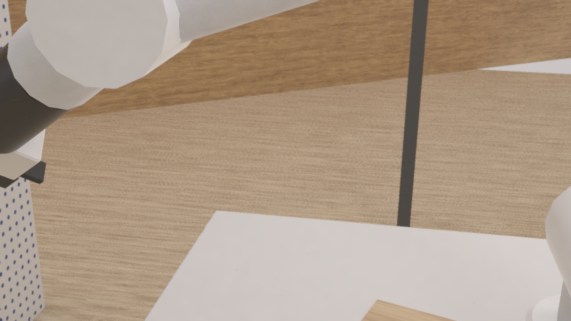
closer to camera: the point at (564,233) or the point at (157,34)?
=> point at (157,34)
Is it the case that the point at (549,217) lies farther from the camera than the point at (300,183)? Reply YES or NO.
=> NO.
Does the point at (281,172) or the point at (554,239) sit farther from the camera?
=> point at (281,172)
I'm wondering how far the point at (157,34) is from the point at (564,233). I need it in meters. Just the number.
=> 0.278
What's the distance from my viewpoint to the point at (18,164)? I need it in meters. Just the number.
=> 0.466
